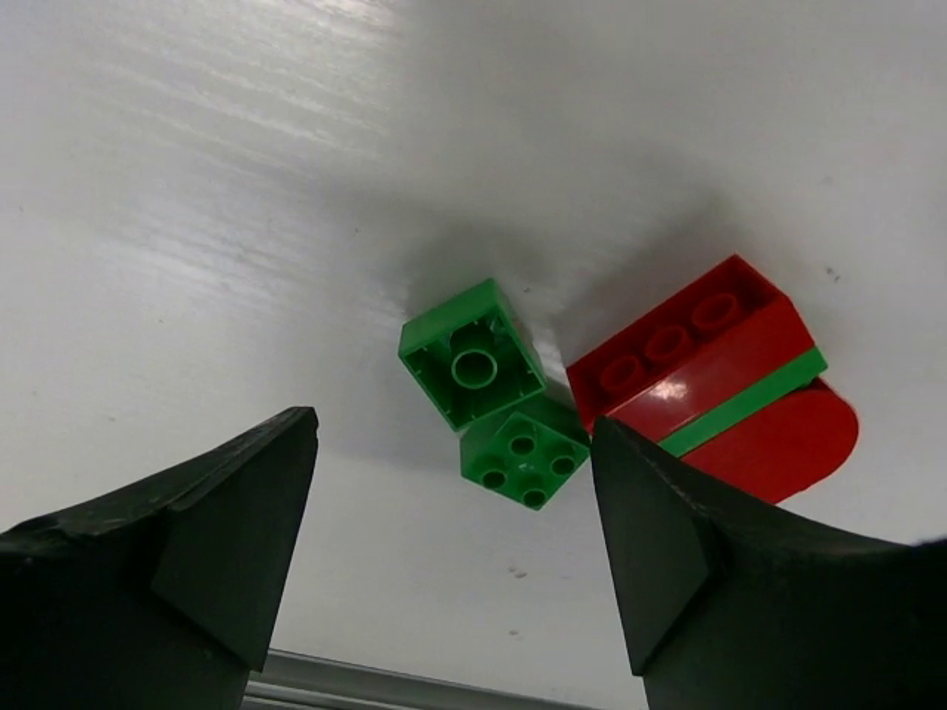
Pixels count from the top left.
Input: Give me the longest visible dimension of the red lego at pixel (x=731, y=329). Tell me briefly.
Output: close to 63 mm
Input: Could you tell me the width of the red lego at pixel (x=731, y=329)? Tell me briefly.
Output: About 35 mm, judging by the image.
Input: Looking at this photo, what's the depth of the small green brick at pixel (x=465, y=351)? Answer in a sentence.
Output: I'd estimate 162 mm.
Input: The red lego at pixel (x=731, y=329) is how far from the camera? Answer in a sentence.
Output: The depth is 153 mm.
